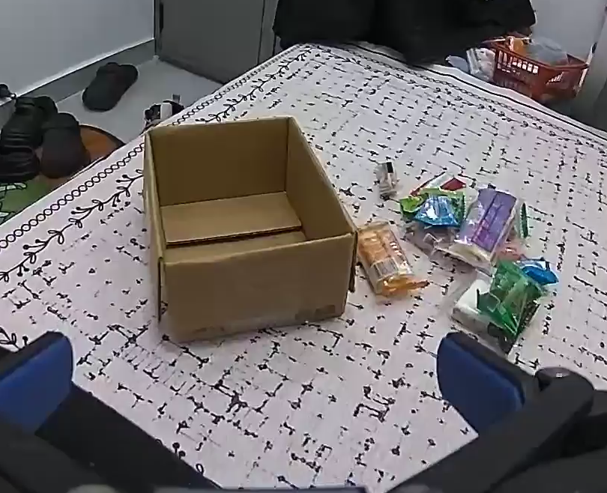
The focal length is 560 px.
1. Which is farther away in this picture, the spot at column 23, row 44 or the spot at column 222, row 417?
spot at column 23, row 44
2. Estimate how far from the lens the spot at column 148, row 173 is. (in inches) Leave out the unit.
18.3
3. How far does the camera sit from the spot at column 433, row 46? (in inches) Leave out the unit.
34.9
4. What is the distance between the camera and the spot at column 263, row 467? (in inches) Leave out the unit.
14.7
5. Along the viewing direction, how far away is the spot at column 223, row 31? (in inches) Leave out the unit.
65.0
6. So how far away from us is the spot at column 479, row 144 in this picture? (in inches) Leave out the unit.
28.6
